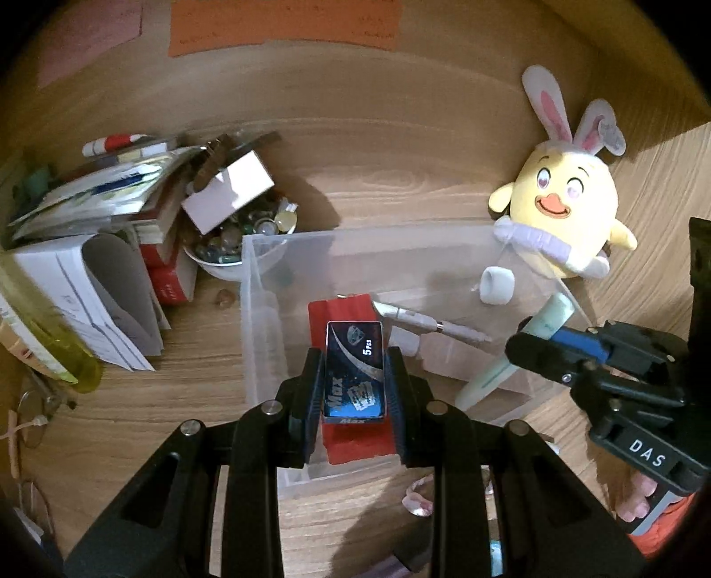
Question: please estimate depth for the tabletop located at [186, 400]
(A) 169 mm (B) 251 mm
Answer: (A) 169 mm

Question: Distance of the point at [292, 153] from the lens?
(A) 246 mm (B) 135 mm (C) 449 mm
Answer: (A) 246 mm

Question: Which is the far one, the point at [482, 360] or the point at [374, 347]?
(A) the point at [482, 360] (B) the point at [374, 347]
Answer: (A) the point at [482, 360]

Question: The point at [556, 189] is how far from the camera?
(A) 239 mm (B) 713 mm (C) 413 mm (D) 138 mm
Answer: (A) 239 mm

Question: Can you tell if the point at [315, 395] is closer to the camera than the point at [237, 349]?
(A) Yes (B) No
Answer: (A) Yes

Question: Looking at this photo, what's the depth of the point at [315, 343]?
(A) 501 mm (B) 317 mm (C) 201 mm
Answer: (C) 201 mm

Question: Find the distance between the tabletop located at [186, 400] and the point at [374, 347].
(A) 78 mm (B) 158 mm
Answer: (B) 158 mm

